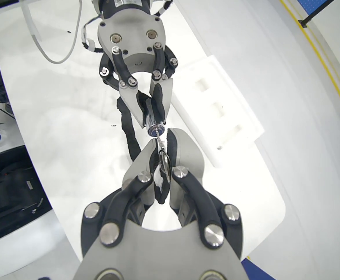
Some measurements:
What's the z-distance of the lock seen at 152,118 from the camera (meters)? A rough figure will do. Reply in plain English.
Seen from the camera, the lock seen at 152,118 lies at a depth of 0.16 m.
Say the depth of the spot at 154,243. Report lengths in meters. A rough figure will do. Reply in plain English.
The spot at 154,243 has a depth from the camera of 0.06 m.
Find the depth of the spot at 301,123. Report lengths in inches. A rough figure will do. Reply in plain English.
The z-distance from the camera to the spot at 301,123 is 56 in.
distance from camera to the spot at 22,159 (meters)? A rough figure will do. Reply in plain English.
The estimated depth of the spot at 22,159 from the camera is 0.54 m.
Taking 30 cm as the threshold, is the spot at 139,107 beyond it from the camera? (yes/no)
No.
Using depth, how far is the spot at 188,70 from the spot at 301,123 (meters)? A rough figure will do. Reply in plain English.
The spot at 188,70 and the spot at 301,123 sit about 1.68 m from each other.
